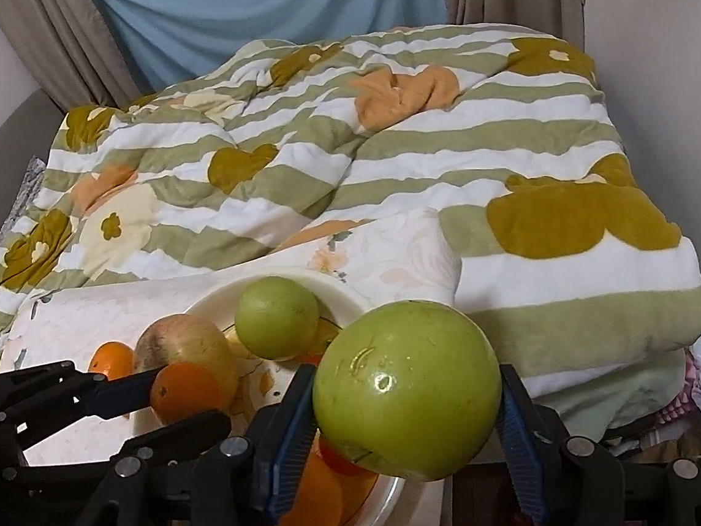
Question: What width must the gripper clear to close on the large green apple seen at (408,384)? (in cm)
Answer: about 5.1 centimeters

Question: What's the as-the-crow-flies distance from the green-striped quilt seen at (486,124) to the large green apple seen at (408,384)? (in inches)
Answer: about 24.6 inches

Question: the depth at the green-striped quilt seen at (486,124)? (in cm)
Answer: about 61.8 centimeters

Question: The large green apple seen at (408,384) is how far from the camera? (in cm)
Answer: about 8.9 centimeters

